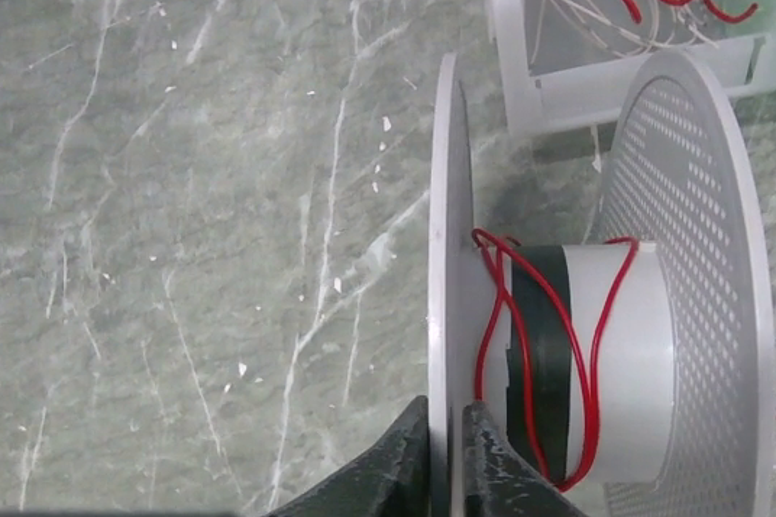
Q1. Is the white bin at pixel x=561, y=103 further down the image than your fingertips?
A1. Nope.

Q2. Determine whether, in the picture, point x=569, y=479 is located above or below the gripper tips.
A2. Point x=569, y=479 appears below the gripper tips in the picture.

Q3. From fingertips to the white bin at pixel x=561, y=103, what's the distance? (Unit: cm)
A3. 16.9 centimeters.

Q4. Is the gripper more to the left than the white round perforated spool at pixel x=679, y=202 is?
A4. yep

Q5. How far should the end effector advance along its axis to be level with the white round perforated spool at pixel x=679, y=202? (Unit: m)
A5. It's 0.045 meters.

